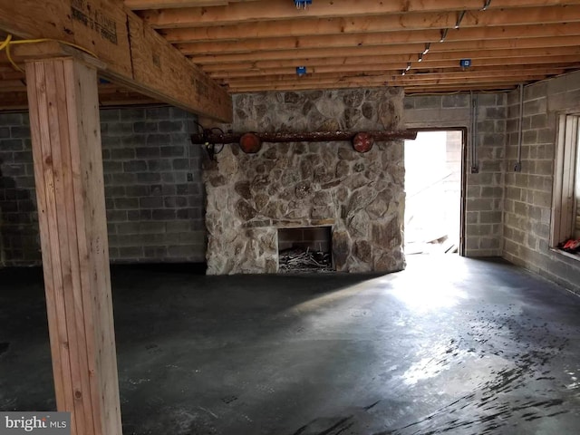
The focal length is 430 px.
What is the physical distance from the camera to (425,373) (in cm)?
304

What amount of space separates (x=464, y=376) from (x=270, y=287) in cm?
262

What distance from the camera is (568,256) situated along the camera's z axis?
474 centimetres

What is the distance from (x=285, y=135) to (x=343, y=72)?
3.98 ft

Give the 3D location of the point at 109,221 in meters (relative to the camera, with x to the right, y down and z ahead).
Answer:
(-2.75, 0.06, 6.55)

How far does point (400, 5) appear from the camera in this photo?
2.65m

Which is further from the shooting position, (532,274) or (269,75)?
(532,274)

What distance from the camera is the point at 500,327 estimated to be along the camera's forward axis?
149 inches

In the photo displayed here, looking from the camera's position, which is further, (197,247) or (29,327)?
(197,247)

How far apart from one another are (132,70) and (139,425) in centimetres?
207

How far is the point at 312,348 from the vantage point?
3.49 m

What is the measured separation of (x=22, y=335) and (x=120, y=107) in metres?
3.56

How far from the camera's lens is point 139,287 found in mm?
5332

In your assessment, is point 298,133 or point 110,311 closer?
point 110,311

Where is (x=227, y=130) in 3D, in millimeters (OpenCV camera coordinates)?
(-809, -1140, 5609)

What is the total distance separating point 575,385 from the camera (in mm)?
2816

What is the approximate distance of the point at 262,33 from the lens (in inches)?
119

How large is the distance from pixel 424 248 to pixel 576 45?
394 centimetres

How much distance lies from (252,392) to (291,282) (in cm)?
254

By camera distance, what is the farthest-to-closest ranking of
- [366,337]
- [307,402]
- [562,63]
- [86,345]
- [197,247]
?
[197,247] > [562,63] > [366,337] > [307,402] > [86,345]

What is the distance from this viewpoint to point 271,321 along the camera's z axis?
13.4 ft

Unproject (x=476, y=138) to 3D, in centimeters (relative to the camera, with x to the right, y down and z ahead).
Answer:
(269, -115, 623)

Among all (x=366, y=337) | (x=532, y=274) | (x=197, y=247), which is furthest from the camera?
(x=197, y=247)
